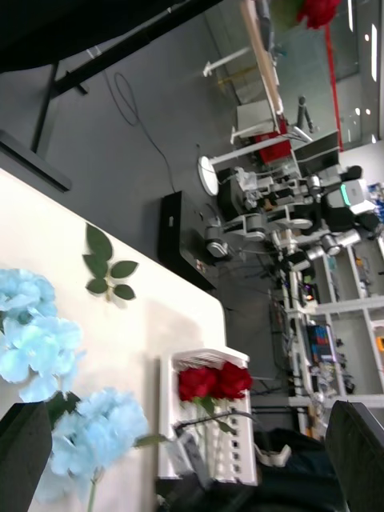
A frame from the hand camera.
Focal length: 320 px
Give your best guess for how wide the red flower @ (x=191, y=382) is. Roughly 0.080 metres.
